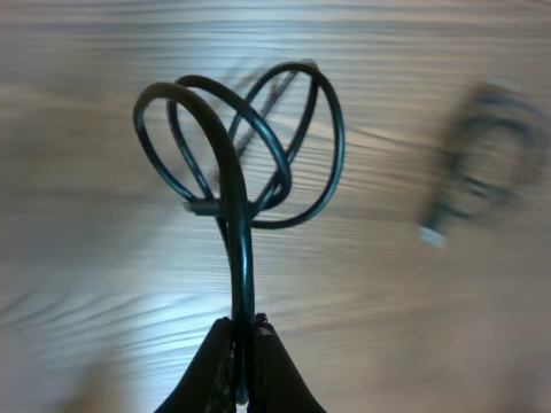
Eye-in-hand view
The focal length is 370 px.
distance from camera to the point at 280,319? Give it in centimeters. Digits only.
36.3
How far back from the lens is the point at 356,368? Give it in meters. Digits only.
0.408
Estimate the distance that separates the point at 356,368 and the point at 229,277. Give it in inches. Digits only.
7.3
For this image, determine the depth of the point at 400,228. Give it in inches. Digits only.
14.5
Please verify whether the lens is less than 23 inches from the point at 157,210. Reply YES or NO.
YES
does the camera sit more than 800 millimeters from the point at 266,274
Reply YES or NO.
NO
